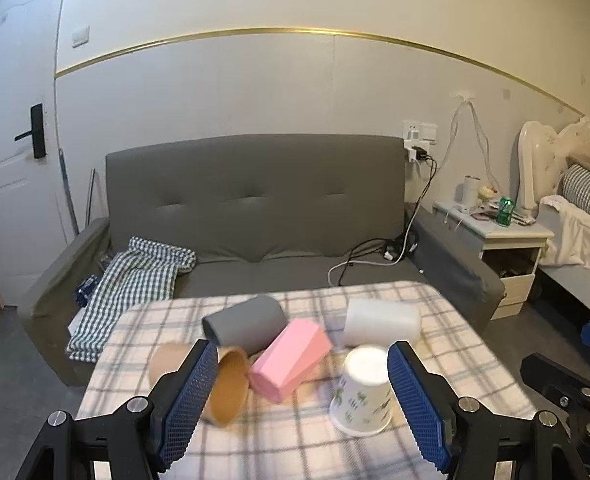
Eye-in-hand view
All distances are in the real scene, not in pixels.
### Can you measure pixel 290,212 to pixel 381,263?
About 37.5cm.

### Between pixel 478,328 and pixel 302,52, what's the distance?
About 112.5cm.

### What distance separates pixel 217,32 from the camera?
About 90.4cm.

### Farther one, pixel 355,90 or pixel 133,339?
Pixel 355,90.

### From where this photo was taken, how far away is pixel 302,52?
About 97.7cm.

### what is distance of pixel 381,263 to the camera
About 104.3cm.

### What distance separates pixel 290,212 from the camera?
About 106.6cm.

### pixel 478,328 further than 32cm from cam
Yep.

